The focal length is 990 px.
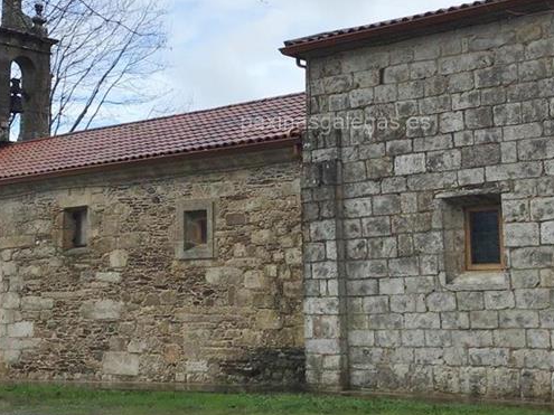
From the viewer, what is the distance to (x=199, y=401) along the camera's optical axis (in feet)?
39.7

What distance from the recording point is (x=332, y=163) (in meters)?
12.3

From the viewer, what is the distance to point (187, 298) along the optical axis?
1390 centimetres

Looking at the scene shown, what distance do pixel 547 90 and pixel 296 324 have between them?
14.7 feet

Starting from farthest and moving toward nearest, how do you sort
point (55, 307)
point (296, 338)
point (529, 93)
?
point (55, 307)
point (296, 338)
point (529, 93)

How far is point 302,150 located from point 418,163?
5.79 ft

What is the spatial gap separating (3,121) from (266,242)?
955cm

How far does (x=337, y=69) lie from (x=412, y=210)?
6.89 ft

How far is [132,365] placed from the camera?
47.5ft

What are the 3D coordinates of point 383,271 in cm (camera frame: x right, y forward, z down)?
(127, 1190, 76)

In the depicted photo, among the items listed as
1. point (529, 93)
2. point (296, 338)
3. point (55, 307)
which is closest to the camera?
point (529, 93)

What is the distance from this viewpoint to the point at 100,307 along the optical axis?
590 inches

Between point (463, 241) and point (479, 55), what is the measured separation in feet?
7.03

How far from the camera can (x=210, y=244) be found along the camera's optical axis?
13.6 meters

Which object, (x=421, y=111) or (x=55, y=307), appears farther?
(x=55, y=307)

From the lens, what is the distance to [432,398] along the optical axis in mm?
11217

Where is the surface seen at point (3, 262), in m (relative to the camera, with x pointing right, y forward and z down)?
(-4.42, 16.52, 0.87)

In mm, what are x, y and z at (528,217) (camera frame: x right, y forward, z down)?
(2739, 10678, 113)

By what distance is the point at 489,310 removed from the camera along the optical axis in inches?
431

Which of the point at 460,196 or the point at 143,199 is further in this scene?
the point at 143,199

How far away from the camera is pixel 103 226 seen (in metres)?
15.0

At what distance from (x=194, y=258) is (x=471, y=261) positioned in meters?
4.19

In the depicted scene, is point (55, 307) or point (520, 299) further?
point (55, 307)
